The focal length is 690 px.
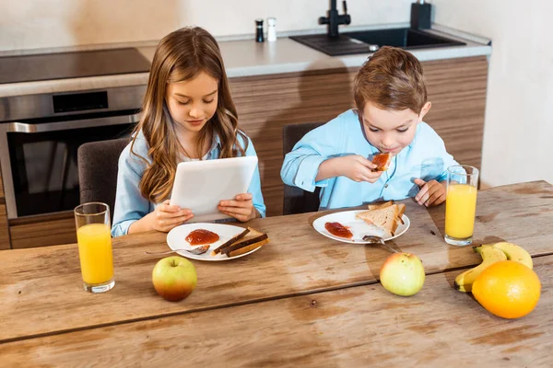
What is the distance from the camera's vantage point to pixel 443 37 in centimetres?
322

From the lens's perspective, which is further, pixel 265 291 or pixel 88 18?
pixel 88 18

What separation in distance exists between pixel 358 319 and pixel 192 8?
2230 millimetres

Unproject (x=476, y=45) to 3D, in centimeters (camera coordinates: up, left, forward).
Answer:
(61, -88, 301)

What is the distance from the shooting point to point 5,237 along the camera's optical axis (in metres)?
2.73

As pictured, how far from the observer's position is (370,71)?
1.83m

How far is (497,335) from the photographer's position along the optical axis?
1.25 m

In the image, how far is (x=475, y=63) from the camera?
3018mm

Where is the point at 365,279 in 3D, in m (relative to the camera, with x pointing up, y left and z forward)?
(-0.20, -0.19, 1.44)

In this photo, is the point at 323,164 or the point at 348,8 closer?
the point at 323,164

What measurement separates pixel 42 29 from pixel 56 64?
0.97 ft

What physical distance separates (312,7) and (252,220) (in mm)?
1873

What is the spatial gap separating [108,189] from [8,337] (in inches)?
29.5

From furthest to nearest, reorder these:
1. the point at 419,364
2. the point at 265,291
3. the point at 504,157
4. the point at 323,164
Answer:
1. the point at 504,157
2. the point at 323,164
3. the point at 265,291
4. the point at 419,364

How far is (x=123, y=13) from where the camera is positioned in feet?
10.2

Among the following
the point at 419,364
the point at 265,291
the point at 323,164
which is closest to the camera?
the point at 419,364

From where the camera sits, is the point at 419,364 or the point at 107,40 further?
the point at 107,40

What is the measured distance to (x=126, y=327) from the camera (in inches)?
49.9

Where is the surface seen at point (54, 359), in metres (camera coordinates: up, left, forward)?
(-0.30, 0.38, 1.18)

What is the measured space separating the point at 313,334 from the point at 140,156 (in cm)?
82

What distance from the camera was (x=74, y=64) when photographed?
9.25ft

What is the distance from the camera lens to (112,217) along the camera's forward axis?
1.95 m

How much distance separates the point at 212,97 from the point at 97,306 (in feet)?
2.32
